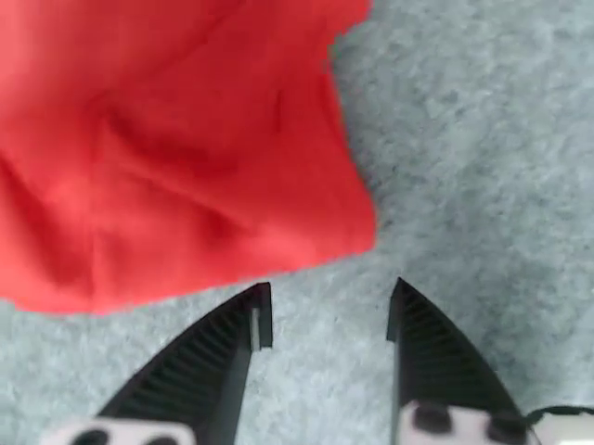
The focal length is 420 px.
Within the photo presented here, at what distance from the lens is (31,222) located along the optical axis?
0.153 metres

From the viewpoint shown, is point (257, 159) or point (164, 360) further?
point (257, 159)

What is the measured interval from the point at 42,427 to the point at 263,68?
0.642ft

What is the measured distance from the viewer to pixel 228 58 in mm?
132

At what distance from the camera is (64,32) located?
0.139 metres

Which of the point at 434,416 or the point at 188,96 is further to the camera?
the point at 188,96

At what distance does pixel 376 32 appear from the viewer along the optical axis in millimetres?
135

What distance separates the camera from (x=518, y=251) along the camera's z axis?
6.22 inches

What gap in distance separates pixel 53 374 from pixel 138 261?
0.258 ft

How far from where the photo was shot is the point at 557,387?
176mm

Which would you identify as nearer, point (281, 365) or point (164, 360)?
point (164, 360)

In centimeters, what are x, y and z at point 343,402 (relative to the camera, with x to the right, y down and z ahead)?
(2.1, 7.9, 18.6)

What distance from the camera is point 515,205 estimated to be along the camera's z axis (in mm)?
152

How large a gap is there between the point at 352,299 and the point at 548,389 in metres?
0.093

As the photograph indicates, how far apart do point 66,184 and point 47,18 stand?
5.5 cm

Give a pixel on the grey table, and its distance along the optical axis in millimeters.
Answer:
(483,167), 148 millimeters

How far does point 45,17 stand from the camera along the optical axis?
0.137 metres

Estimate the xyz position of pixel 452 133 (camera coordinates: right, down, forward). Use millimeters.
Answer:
(54, -31, 145)
